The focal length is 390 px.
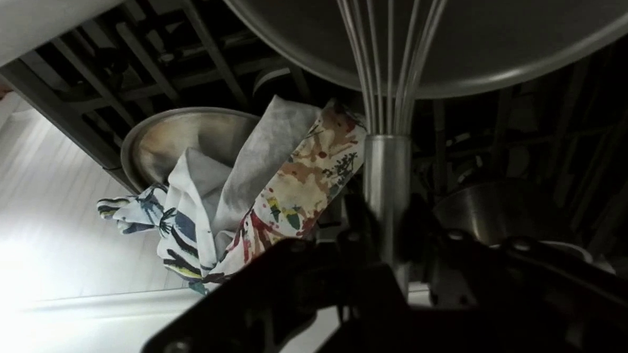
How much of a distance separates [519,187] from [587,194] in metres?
0.093

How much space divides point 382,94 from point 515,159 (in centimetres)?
29.9

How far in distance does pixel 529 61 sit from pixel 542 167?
0.264 metres

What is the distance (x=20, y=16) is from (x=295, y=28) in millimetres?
104

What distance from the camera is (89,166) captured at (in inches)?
46.98

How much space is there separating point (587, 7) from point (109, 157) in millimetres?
387

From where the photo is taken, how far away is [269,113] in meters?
0.301

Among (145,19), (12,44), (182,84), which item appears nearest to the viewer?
(12,44)

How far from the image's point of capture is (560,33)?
0.535ft

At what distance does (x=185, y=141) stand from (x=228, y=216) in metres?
0.088

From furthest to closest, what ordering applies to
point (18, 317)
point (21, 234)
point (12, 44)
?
1. point (21, 234)
2. point (18, 317)
3. point (12, 44)

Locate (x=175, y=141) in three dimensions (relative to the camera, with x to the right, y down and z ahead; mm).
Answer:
(-125, -32, 350)

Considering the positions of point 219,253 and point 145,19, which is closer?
point 145,19

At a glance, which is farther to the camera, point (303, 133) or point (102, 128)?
point (102, 128)

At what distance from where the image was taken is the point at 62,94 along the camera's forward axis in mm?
327

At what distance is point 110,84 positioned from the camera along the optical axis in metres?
0.312

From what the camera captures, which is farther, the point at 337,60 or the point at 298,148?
the point at 298,148

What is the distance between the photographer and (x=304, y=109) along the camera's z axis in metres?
0.308

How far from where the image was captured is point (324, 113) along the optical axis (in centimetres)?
30.8

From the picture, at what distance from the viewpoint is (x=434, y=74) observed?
177 mm

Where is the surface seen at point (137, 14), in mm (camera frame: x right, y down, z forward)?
(-122, -113, 269)

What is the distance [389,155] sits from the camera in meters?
0.150

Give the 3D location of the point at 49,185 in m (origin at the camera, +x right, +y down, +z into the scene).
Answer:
(-0.808, 0.027, 1.188)
